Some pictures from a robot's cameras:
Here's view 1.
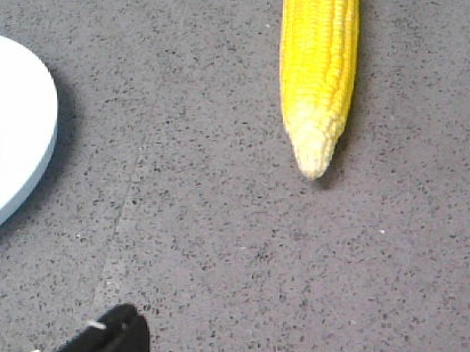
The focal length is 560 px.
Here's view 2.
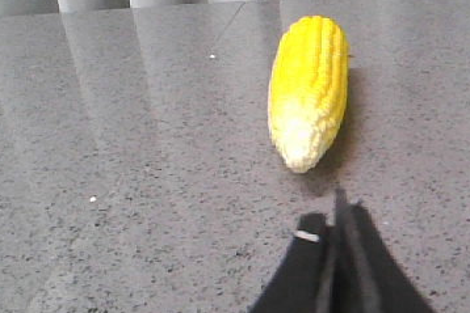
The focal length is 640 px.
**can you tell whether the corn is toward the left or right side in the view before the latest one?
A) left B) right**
B) right

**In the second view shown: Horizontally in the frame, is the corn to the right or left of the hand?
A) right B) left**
B) left

